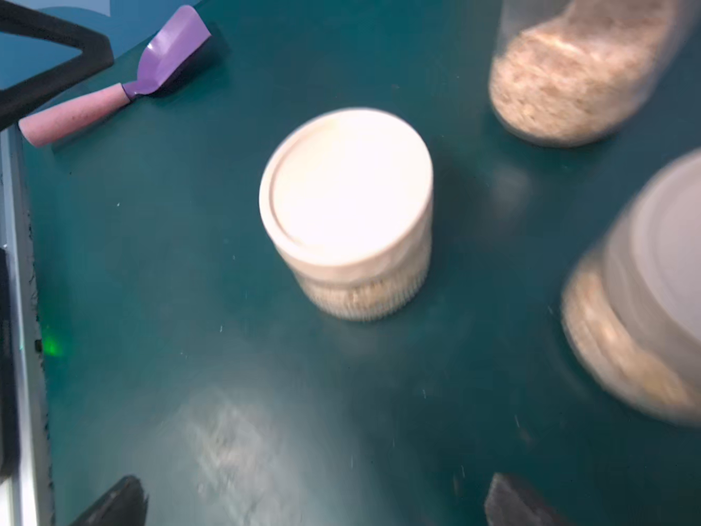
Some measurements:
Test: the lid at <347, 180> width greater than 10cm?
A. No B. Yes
A
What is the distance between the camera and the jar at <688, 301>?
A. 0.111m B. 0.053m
A
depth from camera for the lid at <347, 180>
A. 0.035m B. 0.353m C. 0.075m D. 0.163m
D
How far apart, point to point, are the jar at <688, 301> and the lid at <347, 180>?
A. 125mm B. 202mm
A
